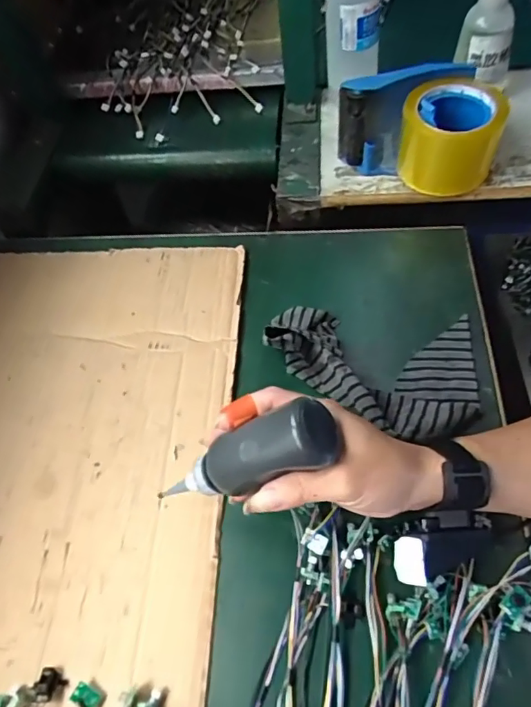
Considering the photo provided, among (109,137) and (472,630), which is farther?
(109,137)

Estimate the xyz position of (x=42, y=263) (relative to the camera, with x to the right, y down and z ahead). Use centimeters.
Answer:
(-26.2, -10.6, 59.2)

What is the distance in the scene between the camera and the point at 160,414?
46.9 cm

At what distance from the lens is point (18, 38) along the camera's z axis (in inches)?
24.48

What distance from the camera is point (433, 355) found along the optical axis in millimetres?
486

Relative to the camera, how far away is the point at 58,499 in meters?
0.437

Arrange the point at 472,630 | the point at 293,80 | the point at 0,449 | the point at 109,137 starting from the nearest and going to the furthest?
the point at 472,630 → the point at 0,449 → the point at 109,137 → the point at 293,80

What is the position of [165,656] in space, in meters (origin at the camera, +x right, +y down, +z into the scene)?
(-0.072, 0.219, 0.365)

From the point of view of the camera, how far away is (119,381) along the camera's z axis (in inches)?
19.43

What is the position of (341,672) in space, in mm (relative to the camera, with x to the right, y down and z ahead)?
(53, 223, 353)

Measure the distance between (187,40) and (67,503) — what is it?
64.5 centimetres

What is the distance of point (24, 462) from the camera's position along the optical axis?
457mm

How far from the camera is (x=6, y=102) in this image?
64.9 cm

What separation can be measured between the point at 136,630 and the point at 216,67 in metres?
0.681

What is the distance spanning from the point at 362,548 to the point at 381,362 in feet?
0.576

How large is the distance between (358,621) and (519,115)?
0.610 meters

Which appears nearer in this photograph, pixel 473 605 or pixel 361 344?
pixel 473 605

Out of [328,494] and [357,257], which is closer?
[328,494]

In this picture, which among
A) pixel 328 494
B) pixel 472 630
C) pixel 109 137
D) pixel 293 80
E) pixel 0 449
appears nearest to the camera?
pixel 328 494

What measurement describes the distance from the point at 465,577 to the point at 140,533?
0.833ft

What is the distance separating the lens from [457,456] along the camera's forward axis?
348 millimetres

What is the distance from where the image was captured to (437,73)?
54.5 centimetres

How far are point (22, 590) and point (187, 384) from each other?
214 mm
